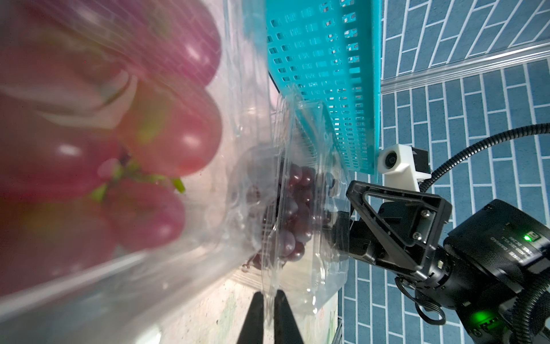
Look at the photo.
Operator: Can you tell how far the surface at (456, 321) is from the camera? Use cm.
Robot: Around 50.0 cm.
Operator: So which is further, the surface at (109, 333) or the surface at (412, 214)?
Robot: The surface at (412, 214).
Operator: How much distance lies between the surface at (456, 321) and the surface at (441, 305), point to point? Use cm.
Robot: Around 47.4 cm.
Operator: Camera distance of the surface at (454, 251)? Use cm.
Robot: Around 20.9 cm.
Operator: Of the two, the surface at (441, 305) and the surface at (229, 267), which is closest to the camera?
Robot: The surface at (229, 267).
